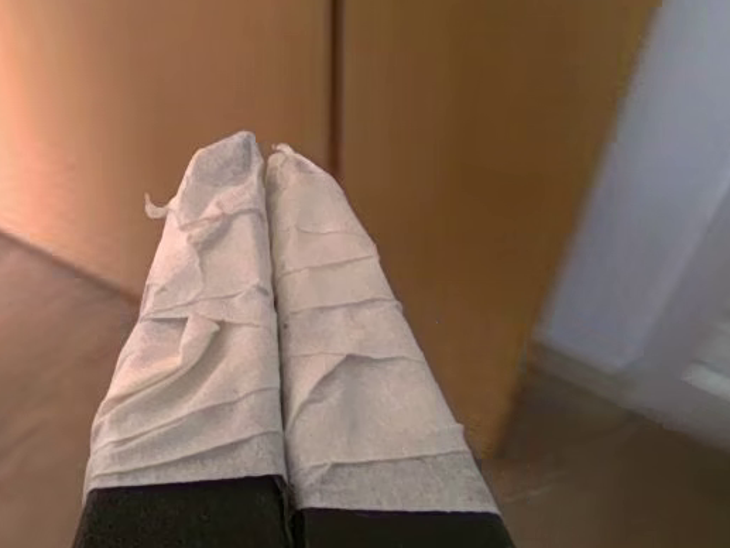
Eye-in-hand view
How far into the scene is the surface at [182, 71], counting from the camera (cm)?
It's about 62.9 cm away.
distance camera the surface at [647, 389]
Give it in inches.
Estimated at 38.1 in.
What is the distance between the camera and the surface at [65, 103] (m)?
Around 0.732 m.
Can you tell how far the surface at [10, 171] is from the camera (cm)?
The camera is 88.6 cm from the surface at [10, 171].
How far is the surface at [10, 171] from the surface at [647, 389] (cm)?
About 66.0 cm apart.
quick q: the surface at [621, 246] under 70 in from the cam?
Yes
